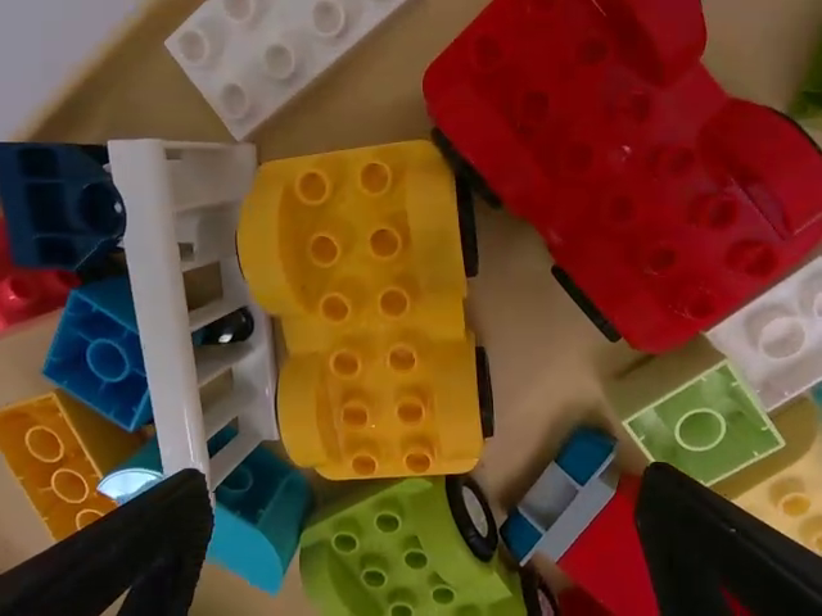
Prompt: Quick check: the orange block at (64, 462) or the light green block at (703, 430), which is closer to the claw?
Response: The light green block

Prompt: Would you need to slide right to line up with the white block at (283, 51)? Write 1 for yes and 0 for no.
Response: 0

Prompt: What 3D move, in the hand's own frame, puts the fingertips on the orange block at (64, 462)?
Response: 120 millimeters to the left; 45 millimeters down; 57 millimeters forward

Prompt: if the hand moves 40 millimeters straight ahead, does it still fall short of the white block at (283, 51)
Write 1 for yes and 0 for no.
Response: 1

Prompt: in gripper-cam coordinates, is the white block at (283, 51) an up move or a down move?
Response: Up

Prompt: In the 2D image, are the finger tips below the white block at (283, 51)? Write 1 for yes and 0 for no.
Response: 1

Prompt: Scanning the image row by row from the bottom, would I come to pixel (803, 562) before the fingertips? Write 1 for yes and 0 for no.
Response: 1

